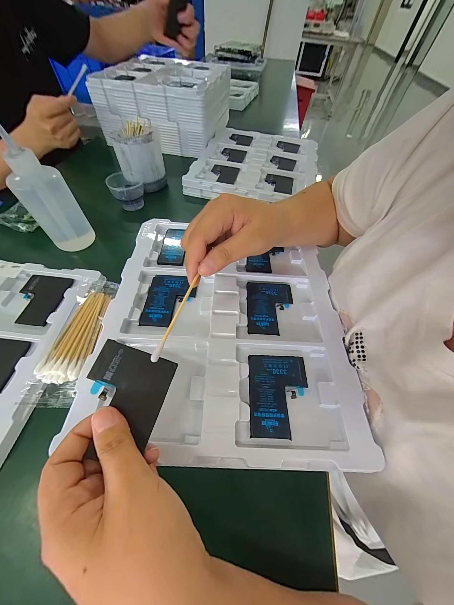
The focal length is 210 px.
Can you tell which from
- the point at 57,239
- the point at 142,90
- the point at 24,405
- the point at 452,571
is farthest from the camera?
the point at 142,90

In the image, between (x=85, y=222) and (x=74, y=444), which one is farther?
(x=85, y=222)

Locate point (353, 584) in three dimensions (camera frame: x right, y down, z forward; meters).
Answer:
(0.181, 0.405, 0.296)

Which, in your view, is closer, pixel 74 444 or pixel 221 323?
pixel 74 444

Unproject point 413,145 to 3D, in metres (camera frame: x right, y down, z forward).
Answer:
(0.162, -0.136, 0.179)

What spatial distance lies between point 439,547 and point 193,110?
718mm

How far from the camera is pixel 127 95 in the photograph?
47.3 centimetres

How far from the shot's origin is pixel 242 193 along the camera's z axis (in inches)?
16.50

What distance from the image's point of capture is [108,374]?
0.522 feet

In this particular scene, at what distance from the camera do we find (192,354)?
23.1 cm

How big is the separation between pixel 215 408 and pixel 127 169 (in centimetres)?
46.1

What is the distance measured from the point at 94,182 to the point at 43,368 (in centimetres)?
56.6

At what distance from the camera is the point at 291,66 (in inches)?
55.95

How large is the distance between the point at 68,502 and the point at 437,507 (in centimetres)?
24.5

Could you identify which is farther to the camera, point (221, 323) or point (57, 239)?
point (57, 239)

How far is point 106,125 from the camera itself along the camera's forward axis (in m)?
0.530

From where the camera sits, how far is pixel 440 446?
13.7 cm

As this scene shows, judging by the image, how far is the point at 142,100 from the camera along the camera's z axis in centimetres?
47.4

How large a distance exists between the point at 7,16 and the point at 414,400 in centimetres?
104.4

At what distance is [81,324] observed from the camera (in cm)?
25.4

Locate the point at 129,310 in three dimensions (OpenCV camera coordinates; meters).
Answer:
(-0.116, 0.010, 0.246)

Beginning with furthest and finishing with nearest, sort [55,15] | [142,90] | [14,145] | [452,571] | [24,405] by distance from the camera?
[55,15] > [142,90] > [14,145] > [24,405] > [452,571]

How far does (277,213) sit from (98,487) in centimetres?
25.9
